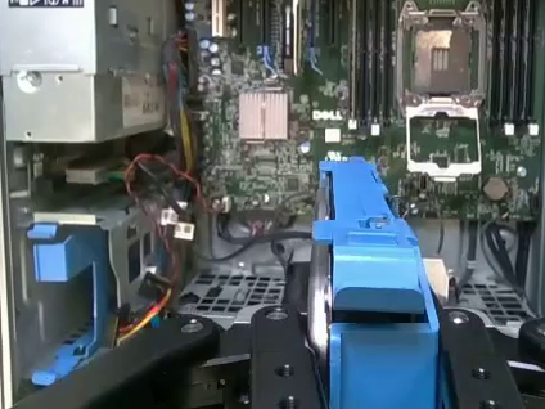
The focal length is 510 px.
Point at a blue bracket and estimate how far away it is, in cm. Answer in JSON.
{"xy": [384, 365], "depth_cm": 10.2}
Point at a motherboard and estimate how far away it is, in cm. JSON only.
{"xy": [368, 25], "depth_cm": 45.3}
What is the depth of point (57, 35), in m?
0.328
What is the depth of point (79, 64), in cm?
32.8
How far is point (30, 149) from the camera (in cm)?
36.1
